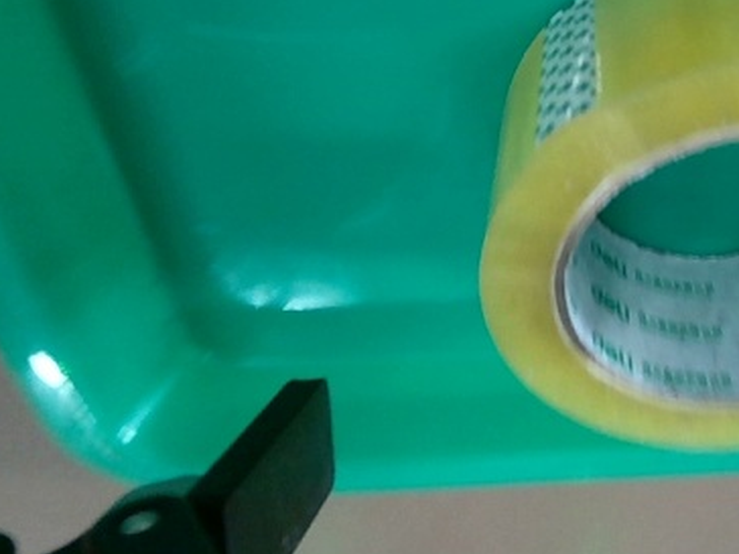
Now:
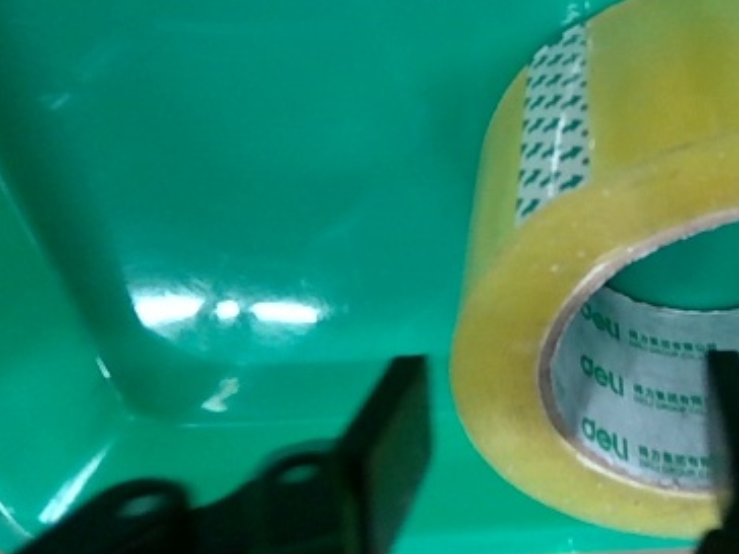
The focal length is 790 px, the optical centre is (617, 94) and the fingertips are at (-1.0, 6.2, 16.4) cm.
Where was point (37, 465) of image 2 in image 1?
[118, 388]
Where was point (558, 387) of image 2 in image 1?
[571, 302]
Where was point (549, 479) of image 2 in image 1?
[563, 384]
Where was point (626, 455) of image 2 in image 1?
[631, 367]
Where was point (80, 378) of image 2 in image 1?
[152, 315]
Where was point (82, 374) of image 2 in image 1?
[153, 311]
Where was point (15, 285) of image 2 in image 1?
[104, 225]
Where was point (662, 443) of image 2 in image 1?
[663, 360]
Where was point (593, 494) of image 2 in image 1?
[602, 402]
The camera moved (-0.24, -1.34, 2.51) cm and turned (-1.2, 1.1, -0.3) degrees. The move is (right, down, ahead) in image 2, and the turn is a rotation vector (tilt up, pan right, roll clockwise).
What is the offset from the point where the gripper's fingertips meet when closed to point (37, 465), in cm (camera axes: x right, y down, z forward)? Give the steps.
In image 1: (118, 388)
Lens distortion: small
With the camera's turn undone = (118, 388) rotated by (1.2, -1.1, 0.3) degrees = (99, 370)
Disparity in y = 370 - 465 = -95 px
Pixels from centre = 370 - 94 = 276 px
Depth = (focal length * move down - pixels from centre * move ahead) / disparity = (790 * (-1.34) - 276 * 2.51) / (-95) = (-1058.6 - 692.76) / (-95) = -1751.36 / (-95) = 18.4 cm
Right of the camera: about -13.7 cm
Down from the camera: about 8.8 cm
Offset = (right, down, depth) - fingertips = (-13.7, 8.8, 18.4) - (-1.0, 6.2, 16.4) = (-12.7, 2.6, 2.0) cm
Is that point where the fingertips would close? no
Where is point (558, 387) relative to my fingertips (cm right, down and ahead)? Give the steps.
In image 1: (571, 302)
Lens distortion: small
With the camera's turn undone = (571, 302) rotated by (1.2, -1.1, 0.3) degrees = (555, 284)
Disparity in y = 284 - 387 = -103 px
Pixels from centre = 284 - 94 = 190 px
Depth = (focal length * move down - pixels from centre * move ahead) / disparity = (790 * (-1.34) - 190 * 2.51) / (-103) = (-1058.6 - 476.9) / (-103) = -1535.5 / (-103) = 14.9 cm
Right of the camera = (x - centre x) * depth / focal length = (558 - 617) * 14.9 / 790 = -1.1 cm
Down from the camera = (y - centre y) * depth / focal length = (387 - 94) * 14.9 / 790 = 5.5 cm
Offset = (right, down, depth) - fingertips = (-1.1, 5.5, 14.9) - (-1.0, 6.2, 16.4) = (-0.1, -0.7, -1.5) cm
Is that point where the fingertips would close? yes
